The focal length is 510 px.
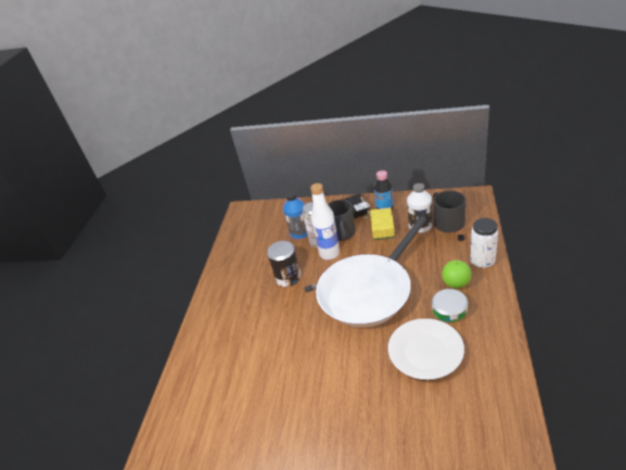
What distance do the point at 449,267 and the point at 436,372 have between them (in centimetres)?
28.7

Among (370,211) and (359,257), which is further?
(370,211)

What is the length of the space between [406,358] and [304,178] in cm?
95.5

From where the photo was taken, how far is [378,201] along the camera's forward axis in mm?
1559

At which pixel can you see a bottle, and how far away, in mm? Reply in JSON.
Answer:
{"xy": [383, 191], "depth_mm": 1526}

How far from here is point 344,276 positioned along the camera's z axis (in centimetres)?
138.3

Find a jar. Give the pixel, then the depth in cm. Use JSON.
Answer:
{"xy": [484, 242], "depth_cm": 127.0}

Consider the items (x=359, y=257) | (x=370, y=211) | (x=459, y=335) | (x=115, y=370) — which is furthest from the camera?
(x=115, y=370)

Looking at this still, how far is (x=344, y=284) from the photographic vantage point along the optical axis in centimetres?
136.5

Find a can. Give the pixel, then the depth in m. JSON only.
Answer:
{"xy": [284, 263], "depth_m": 1.342}

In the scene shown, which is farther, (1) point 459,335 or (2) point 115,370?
(2) point 115,370

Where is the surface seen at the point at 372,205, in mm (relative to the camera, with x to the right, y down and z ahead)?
(190, -92, 1618)

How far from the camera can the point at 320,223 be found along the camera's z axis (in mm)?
1376

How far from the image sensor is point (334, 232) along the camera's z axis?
141.7 centimetres

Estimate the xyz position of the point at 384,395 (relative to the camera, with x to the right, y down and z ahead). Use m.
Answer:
(0.156, 0.350, 1.091)

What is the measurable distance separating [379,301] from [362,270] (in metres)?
0.119

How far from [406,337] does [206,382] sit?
19.06 inches

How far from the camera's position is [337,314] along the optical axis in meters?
1.289

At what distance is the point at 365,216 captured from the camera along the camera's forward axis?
157.3cm

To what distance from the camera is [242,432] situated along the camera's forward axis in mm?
1083
